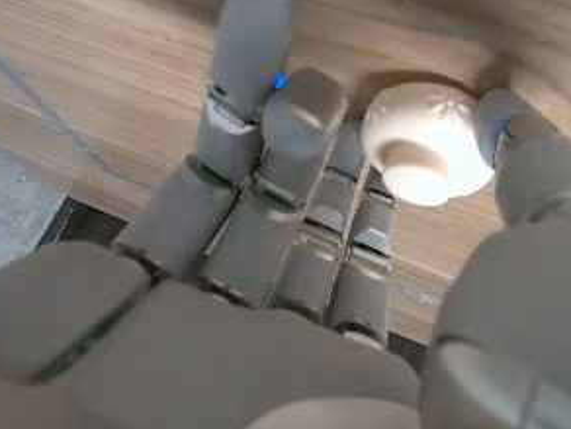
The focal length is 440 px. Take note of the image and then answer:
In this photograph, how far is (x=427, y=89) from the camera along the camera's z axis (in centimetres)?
13.0

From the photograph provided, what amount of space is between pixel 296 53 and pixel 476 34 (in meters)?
0.066

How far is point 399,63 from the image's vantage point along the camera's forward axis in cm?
14.0

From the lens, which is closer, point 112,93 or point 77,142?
point 112,93

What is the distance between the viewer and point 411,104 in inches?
5.16

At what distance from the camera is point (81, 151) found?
1.391 ft

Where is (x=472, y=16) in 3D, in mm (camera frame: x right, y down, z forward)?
(51, -50, 114)

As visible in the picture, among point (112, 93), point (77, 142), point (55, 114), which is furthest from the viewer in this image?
point (77, 142)

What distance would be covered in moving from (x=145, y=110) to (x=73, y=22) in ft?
0.209

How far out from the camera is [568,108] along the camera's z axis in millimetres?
124

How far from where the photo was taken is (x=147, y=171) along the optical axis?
0.383m

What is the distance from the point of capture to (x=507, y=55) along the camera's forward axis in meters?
0.119

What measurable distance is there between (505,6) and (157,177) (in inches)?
12.74

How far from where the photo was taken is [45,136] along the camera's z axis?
428 millimetres

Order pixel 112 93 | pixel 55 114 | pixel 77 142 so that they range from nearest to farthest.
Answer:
pixel 112 93, pixel 55 114, pixel 77 142

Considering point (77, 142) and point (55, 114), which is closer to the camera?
point (55, 114)

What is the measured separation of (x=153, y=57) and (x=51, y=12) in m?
0.052

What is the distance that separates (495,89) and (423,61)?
0.024 m

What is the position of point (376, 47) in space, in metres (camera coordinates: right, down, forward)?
(0.030, -0.050, 0.140)

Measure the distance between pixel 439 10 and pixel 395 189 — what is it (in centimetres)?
5.2

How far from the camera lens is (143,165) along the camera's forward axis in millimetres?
372

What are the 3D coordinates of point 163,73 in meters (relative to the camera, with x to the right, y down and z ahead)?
(-0.058, -0.064, 0.220)
